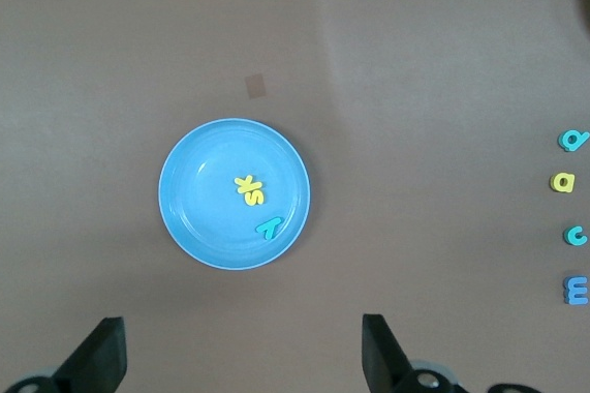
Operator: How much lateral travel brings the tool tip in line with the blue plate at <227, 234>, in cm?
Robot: 4.9 cm to the left
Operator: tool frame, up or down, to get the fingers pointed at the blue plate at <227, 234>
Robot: down
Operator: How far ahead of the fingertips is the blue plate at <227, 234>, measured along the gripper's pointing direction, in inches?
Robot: 14.8 in
